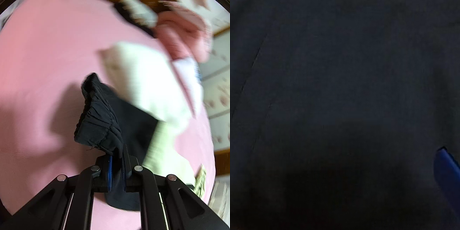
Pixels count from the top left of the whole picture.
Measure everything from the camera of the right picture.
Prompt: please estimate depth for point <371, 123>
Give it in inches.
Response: 8 in.

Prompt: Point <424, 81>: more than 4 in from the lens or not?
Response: Yes.

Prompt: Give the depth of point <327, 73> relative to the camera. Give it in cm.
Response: 21 cm.

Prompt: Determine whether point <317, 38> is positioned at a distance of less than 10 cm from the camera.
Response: No.

